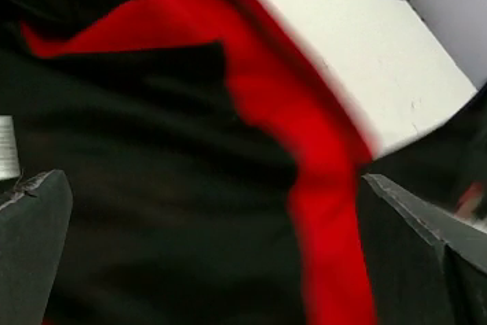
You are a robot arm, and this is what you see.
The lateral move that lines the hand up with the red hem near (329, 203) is 7.2 centimeters to the right.
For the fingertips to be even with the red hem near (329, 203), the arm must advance 10.8 centimeters.
